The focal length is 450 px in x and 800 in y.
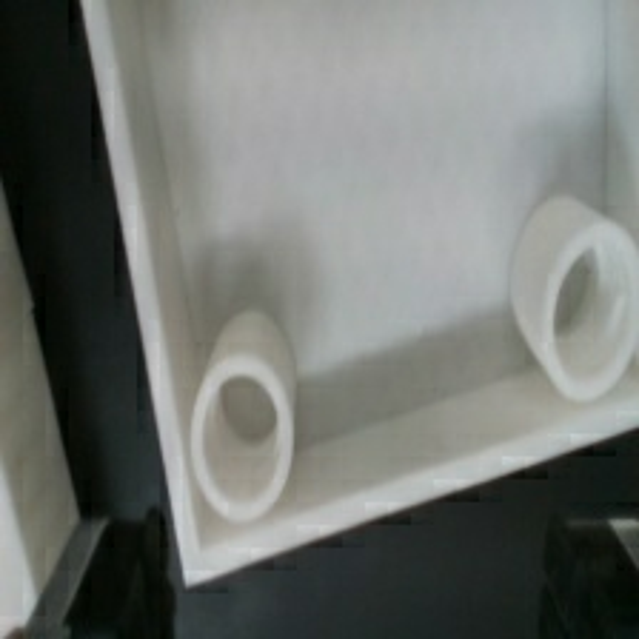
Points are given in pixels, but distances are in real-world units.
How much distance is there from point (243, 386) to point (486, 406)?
0.292 ft

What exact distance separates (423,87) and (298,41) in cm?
4.3

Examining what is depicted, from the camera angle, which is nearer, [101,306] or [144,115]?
[144,115]

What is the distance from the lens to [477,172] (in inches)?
6.25

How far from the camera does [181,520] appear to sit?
0.14 m

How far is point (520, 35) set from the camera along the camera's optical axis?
152 mm

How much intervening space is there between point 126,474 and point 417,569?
0.393ft

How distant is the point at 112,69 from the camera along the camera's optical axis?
0.402ft

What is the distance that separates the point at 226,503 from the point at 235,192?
59mm

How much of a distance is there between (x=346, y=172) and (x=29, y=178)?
10.9 centimetres

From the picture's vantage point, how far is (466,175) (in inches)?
6.26

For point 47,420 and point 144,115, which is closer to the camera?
point 144,115

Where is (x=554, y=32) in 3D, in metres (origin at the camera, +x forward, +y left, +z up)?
(0.152, -0.077, 0.053)

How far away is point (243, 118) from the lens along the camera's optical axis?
15.2 cm

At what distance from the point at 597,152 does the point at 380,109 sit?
0.08m

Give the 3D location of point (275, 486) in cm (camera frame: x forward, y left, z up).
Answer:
(14.7, 1.6, -3.2)

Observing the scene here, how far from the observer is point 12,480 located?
5.86 inches

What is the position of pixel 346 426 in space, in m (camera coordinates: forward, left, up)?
(0.172, -0.009, -0.024)

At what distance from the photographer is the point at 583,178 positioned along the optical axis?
0.526 feet

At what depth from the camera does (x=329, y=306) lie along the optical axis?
0.16 meters
